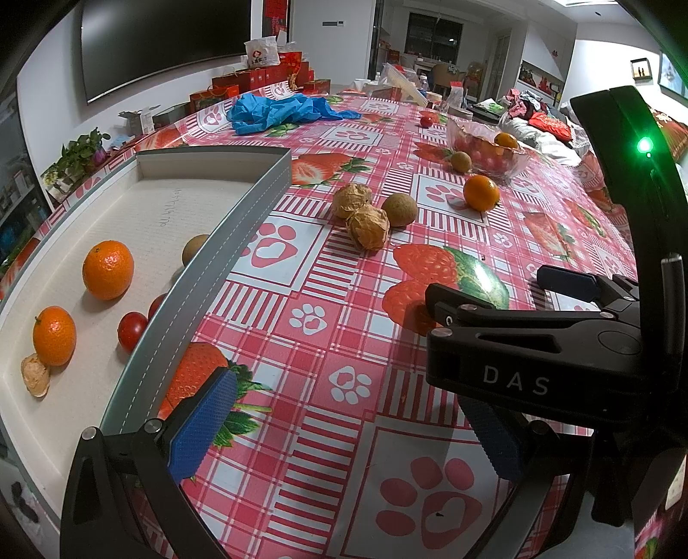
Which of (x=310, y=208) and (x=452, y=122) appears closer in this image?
(x=310, y=208)

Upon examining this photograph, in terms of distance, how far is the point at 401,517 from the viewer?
79 millimetres

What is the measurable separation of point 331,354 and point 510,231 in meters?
0.198

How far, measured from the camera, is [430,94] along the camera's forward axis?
1005mm

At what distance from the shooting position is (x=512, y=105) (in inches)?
64.43

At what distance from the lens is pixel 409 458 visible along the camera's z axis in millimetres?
96

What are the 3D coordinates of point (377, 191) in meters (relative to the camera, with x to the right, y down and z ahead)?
(0.027, -0.091, 0.222)

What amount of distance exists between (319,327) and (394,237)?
0.089m

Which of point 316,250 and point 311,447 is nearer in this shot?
point 311,447

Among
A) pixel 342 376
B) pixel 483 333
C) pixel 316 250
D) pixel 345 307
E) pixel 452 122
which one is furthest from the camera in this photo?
pixel 452 122

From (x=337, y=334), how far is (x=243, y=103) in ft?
1.426

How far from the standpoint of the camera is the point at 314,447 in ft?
0.319

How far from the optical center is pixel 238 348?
0.122 m

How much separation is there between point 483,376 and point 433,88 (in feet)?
16.554

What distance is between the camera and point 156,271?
142mm

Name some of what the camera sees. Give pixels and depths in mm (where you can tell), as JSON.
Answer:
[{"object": "cherry tomato", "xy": [132, 330], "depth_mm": 98}, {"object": "grey tray", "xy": [258, 202], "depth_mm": 163}, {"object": "smaller", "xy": [54, 336]}, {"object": "brown round fruit", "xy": [194, 249]}, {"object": "larger", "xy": [108, 269]}]

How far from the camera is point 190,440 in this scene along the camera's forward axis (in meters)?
0.066

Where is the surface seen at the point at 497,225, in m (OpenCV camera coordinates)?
(0.137, -0.063, 0.210)
